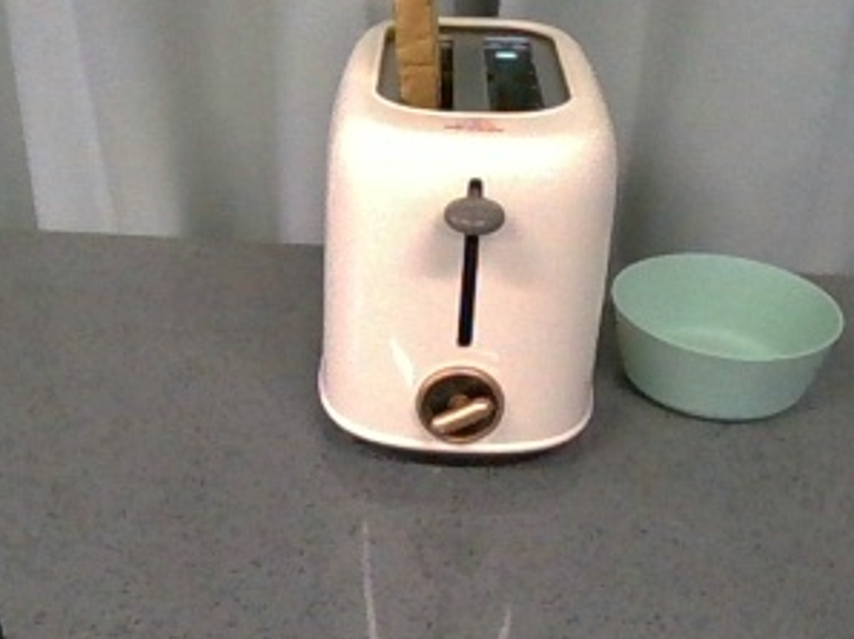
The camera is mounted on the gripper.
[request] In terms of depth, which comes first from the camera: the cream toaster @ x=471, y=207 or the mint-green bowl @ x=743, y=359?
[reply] cream toaster
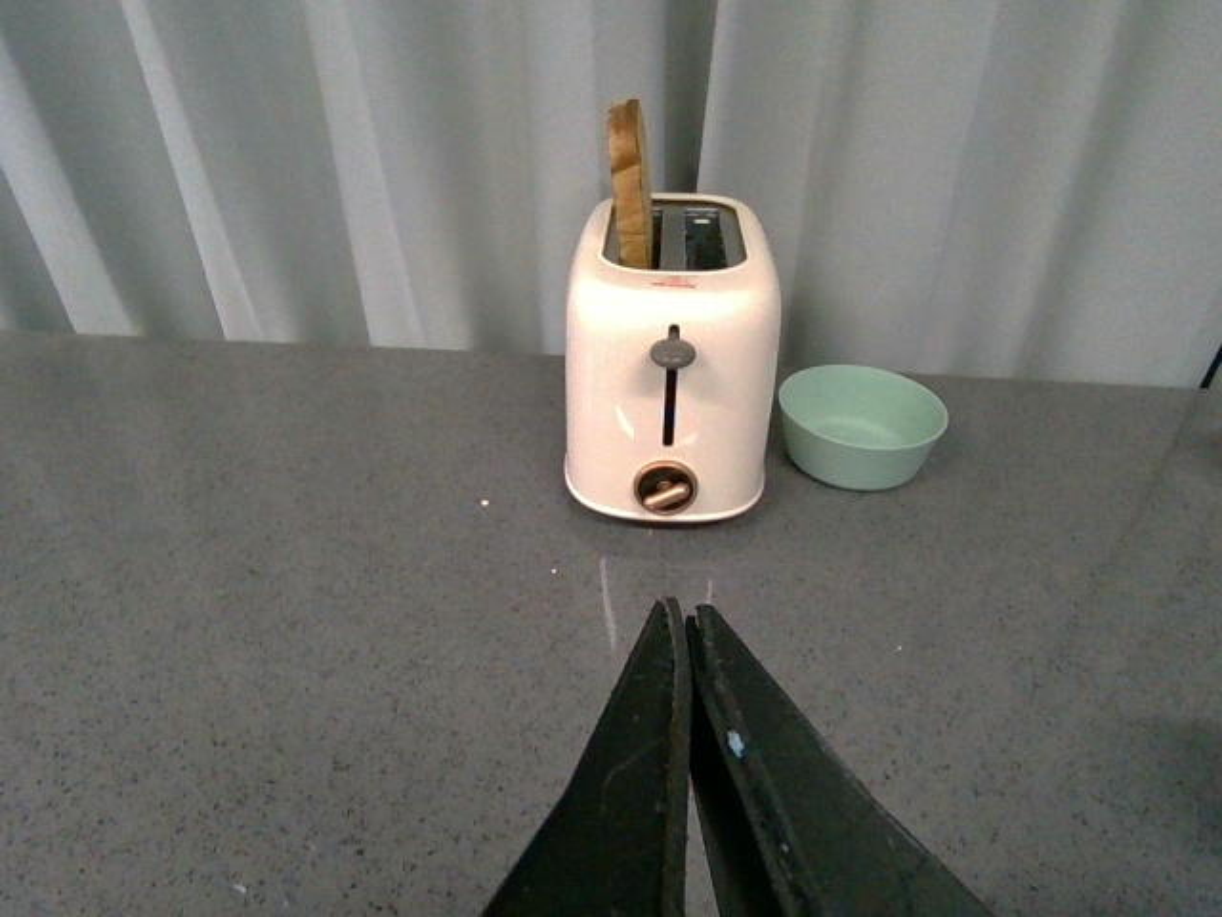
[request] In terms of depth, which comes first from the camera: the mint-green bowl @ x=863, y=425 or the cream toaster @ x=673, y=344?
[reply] cream toaster
